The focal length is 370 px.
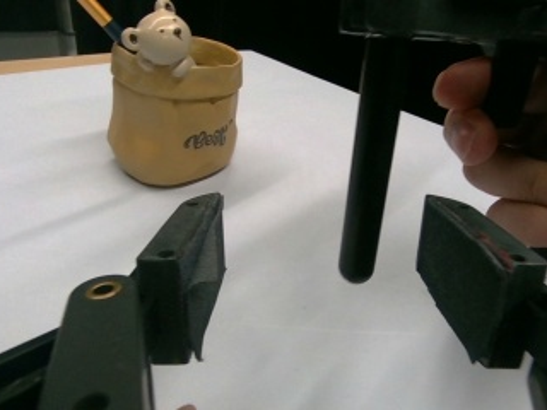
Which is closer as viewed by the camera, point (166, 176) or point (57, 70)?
point (166, 176)

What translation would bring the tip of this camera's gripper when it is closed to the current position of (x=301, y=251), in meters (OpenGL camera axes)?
(0.003, -0.020, -0.104)

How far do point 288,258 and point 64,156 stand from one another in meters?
0.170

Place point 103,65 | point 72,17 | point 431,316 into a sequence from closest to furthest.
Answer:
point 431,316 → point 103,65 → point 72,17

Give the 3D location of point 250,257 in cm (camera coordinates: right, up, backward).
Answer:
(-1.3, -2.9, -20.6)

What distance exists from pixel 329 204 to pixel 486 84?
0.480 feet

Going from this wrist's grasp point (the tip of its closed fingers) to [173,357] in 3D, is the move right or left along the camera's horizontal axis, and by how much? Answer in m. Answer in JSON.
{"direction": "left", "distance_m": 0.033}

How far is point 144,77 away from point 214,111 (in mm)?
44

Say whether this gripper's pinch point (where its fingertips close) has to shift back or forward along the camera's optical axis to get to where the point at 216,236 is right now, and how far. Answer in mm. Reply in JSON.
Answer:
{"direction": "back", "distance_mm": 21}

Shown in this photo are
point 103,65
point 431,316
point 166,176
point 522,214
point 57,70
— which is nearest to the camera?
point 522,214

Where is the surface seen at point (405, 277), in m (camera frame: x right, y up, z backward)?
(0.078, -0.043, -0.215)

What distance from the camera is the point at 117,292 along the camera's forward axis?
2.53 inches

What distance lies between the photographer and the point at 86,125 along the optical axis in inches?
11.63

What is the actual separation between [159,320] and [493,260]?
65 mm

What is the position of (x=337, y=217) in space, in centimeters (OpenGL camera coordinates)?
(4.4, -0.9, -25.1)

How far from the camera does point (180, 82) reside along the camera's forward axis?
0.206 m

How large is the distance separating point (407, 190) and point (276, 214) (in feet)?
0.406

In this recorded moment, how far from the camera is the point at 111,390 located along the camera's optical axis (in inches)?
1.81

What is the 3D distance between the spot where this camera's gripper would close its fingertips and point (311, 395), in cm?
7.7

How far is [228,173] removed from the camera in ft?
0.894

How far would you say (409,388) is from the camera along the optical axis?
0.157 metres

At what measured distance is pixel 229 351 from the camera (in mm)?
157

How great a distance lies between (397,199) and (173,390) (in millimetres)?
211

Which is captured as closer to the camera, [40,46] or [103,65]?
[103,65]

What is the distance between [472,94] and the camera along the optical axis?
12.8cm

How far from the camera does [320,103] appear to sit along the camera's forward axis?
434mm
